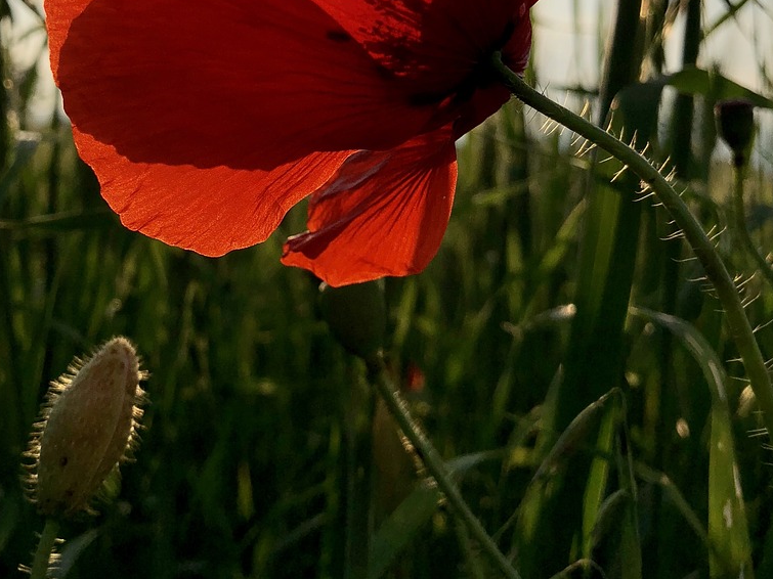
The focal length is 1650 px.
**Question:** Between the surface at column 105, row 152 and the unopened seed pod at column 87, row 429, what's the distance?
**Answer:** 3.0 cm.

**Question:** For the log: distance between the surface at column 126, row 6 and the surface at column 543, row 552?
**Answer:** 9.6 cm.

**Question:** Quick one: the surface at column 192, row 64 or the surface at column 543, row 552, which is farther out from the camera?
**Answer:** The surface at column 543, row 552.

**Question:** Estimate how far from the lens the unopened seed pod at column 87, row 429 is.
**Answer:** 17.8 cm.

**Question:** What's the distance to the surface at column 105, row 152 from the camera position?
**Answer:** 17.5 cm.

